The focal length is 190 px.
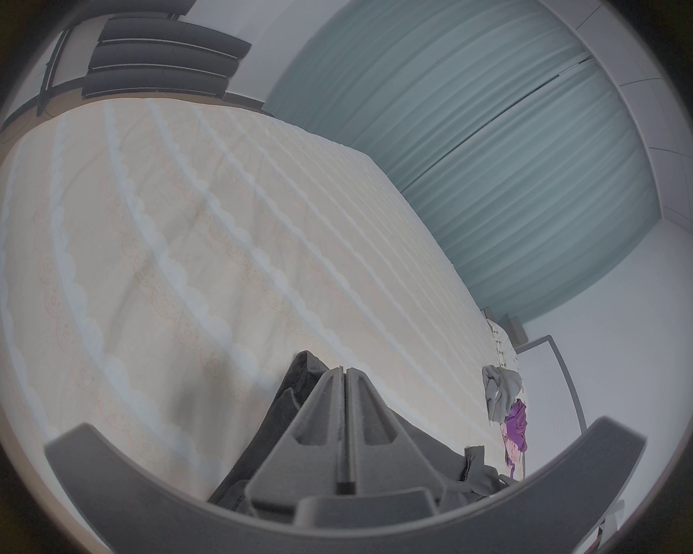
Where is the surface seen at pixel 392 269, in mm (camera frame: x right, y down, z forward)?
(98, -16, 385)

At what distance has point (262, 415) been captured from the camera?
0.11 m

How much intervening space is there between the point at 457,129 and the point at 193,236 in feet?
5.25

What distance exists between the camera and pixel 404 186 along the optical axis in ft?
4.32

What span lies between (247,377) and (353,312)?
14.7cm

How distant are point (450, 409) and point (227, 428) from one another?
14.92 inches

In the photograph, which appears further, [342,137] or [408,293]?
[342,137]

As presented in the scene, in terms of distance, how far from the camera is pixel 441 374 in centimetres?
32.3

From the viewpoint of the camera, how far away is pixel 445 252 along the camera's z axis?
4.708 feet

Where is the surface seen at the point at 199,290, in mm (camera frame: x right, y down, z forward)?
(-115, 11, 124)

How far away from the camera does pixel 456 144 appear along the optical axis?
1034mm

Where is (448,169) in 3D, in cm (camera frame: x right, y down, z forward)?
(74.1, -78.4, 114.0)

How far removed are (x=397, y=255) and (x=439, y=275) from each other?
344 millimetres

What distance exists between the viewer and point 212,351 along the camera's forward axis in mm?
112

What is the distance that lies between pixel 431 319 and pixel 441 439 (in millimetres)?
251

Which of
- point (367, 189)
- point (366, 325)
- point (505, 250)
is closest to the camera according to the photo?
point (366, 325)

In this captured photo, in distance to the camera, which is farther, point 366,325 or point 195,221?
point 366,325

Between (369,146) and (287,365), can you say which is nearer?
(287,365)

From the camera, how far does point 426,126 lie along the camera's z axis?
3.453 ft

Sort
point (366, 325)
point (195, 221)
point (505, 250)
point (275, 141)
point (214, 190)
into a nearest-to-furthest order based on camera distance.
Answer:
point (195, 221) < point (214, 190) < point (366, 325) < point (275, 141) < point (505, 250)

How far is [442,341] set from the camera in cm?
39.6

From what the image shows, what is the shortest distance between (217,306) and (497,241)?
1734 mm

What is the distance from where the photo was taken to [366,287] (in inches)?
11.30
